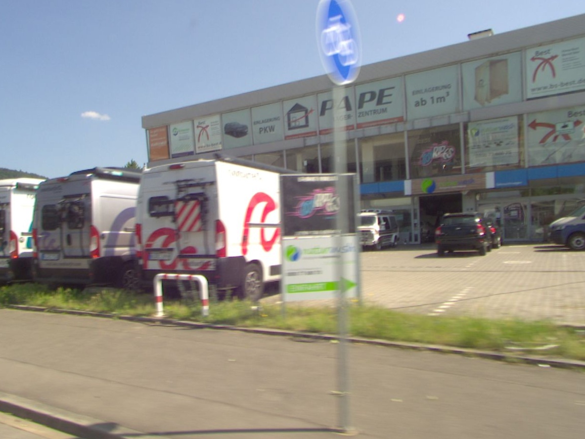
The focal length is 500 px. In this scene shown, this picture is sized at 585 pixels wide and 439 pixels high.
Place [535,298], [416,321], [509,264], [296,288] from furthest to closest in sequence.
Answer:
[509,264]
[535,298]
[296,288]
[416,321]

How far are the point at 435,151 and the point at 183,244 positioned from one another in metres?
24.2

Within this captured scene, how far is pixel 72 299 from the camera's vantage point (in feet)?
28.3

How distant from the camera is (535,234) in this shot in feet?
104

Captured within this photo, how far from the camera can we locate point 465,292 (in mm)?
9891

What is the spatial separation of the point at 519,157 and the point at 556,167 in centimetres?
181

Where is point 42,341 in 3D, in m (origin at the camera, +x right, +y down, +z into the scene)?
(-3.42, 1.59, 6.38)

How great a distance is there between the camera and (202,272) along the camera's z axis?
26.7 feet

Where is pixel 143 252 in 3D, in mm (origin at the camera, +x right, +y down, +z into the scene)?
(-2749, 570, 8880)

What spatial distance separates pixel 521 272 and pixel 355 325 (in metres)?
8.81

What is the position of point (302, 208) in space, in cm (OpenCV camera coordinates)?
(12, -14, 705)

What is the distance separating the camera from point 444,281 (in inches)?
470

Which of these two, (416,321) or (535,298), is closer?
(416,321)

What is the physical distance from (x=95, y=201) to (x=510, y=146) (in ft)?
81.3

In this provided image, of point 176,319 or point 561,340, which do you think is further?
point 176,319

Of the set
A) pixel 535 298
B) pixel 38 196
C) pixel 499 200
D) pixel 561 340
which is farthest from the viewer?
pixel 499 200

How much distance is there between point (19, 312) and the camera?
854 centimetres

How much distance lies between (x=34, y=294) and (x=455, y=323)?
7709 millimetres

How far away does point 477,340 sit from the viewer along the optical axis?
18.2 ft

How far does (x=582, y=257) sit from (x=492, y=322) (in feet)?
43.4

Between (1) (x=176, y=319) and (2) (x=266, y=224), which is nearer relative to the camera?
(1) (x=176, y=319)

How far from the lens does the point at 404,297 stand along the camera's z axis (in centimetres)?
928

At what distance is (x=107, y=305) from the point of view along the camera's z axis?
822 cm
